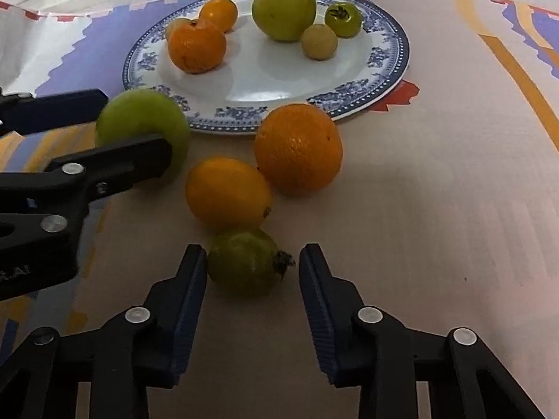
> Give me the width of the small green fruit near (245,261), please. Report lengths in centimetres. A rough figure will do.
About 3 cm across.
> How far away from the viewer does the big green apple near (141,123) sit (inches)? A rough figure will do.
The depth is 6 in.
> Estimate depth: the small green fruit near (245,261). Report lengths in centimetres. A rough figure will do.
Somewhere near 11 cm.
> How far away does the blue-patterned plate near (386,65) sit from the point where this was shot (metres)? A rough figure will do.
Close to 0.20 m.
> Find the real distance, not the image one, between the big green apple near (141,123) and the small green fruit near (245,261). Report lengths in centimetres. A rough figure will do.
Somewhere around 8 cm.
